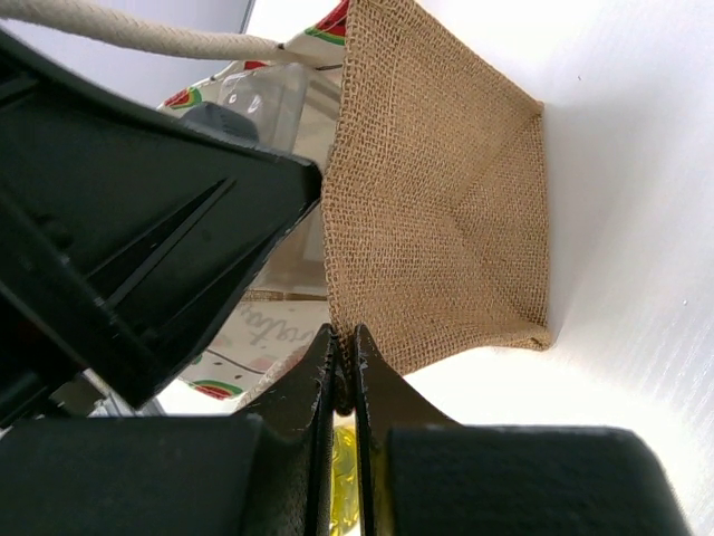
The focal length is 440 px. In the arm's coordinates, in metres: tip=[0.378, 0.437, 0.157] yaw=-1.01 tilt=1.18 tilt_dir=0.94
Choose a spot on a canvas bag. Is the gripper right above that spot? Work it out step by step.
Canvas bag: at (446, 223)
Spot straight below the gripper: (345, 331)
Error right in the image ~ 0.004 m
Error up in the image ~ 0.050 m
Image right, in the arm's axes = (cos(yaw), sin(yaw)) = (cos(-1.01), sin(-1.01)) = (0.532, -0.847)
Image up, in the arm's axes = (-sin(yaw), cos(yaw)) = (0.847, 0.532)
Move = error right * image right + error up * image up = 0.004 * (0.532, -0.847) + 0.050 * (0.847, 0.532) = (0.044, 0.023) m
Goal = tip + move = (0.378, 0.437) + (0.044, 0.023) = (0.422, 0.460) m
Distance to move = sqrt(0.044**2 + 0.023**2) = 0.050 m
Lined up (within 0.02 m)? 0.050 >= 0.02, so no
